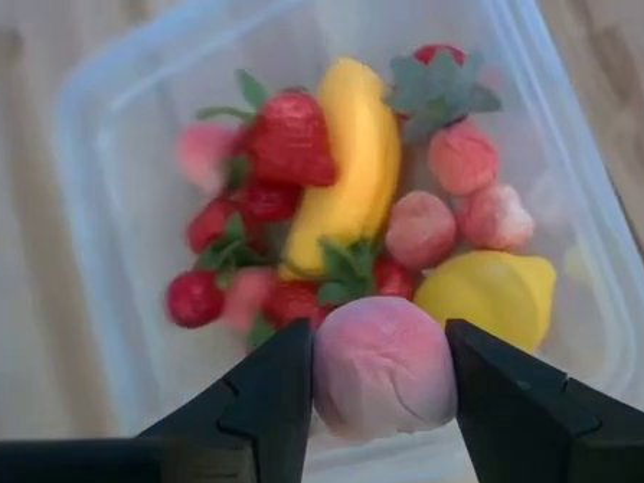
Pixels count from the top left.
Going straight from the pink berry at pixel [421, 238] to the yellow banana at pixel [340, 215] covers 3.1 cm.
Width-wise, the pink berry at pixel [421, 238] comes in at 2.5 cm.
In camera coordinates, the strawberry at pixel [193, 293] has a depth of 19.7 cm.
Width-wise, the strawberry at pixel [193, 293] comes in at 2.5 cm.
The distance from the strawberry at pixel [193, 293] to the yellow lemon at pixel [487, 287] is 11.9 cm.
